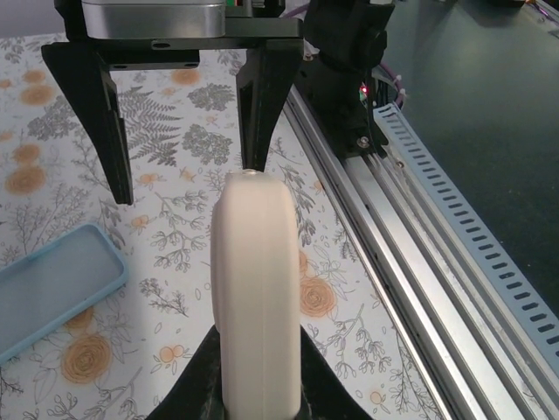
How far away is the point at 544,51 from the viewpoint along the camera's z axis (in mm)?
662

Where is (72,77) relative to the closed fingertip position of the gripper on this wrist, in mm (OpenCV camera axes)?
(-83, -91, 59)

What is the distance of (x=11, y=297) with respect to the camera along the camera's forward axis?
1.024 ft

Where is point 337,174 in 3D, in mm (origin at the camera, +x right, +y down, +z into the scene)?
(66, -41, 448)

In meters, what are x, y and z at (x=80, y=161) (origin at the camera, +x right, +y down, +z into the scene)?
(-0.227, -0.055, 0.413)

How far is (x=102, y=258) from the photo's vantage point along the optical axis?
346 mm

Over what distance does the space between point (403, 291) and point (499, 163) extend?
23.6 cm

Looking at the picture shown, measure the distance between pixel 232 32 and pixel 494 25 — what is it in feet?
2.323

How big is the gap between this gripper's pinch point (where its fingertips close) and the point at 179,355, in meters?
0.244

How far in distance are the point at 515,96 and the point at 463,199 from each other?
0.242 meters

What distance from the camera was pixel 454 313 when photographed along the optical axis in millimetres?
362

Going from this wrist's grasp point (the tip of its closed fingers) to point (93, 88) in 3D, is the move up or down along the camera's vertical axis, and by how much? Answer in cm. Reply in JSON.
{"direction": "up", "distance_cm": 8.7}

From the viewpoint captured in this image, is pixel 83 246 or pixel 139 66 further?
pixel 83 246

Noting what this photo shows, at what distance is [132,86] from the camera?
498mm

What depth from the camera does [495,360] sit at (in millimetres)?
343

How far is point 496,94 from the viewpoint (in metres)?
0.575

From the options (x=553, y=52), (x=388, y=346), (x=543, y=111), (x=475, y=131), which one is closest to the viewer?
(x=388, y=346)

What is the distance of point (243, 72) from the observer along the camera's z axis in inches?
8.29

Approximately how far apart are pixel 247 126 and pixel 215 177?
21.4 centimetres

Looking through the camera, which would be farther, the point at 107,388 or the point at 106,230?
the point at 106,230

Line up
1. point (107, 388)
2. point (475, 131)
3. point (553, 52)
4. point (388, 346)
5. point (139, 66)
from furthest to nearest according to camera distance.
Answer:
point (553, 52) → point (475, 131) → point (388, 346) → point (107, 388) → point (139, 66)

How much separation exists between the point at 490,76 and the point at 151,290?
1.907 ft

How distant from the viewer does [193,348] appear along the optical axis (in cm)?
31.4

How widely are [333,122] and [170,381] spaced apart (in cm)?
34.7

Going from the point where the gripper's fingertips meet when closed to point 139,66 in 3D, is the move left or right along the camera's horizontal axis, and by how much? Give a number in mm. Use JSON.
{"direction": "left", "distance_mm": 73}

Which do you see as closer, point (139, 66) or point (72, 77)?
point (72, 77)

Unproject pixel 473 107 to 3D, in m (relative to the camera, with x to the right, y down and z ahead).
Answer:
(0.271, -0.144, 0.550)
